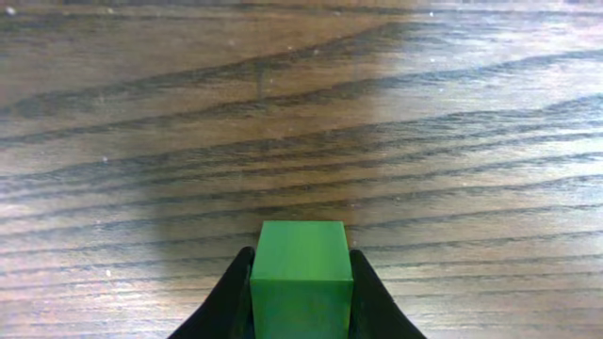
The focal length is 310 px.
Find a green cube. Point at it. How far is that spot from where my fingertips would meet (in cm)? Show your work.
Where the fingertips would meet: at (301, 267), depth ≈ 9.9 cm
Green cube: at (302, 282), depth ≈ 7.7 cm
Ahead = object depth - fingertip depth = 7.7 - 9.9 = -2.2 cm
Right of the fingertips ≈ 0.0 cm
Down from the fingertips ≈ -0.3 cm
Distance = sqrt(ahead^2 + right^2 + down^2) = sqrt((-2.2)^2 + 0.0^2 + (-0.3)^2) = 2.2 cm
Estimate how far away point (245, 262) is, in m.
0.088
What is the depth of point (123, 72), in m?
0.083
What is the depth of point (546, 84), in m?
0.081
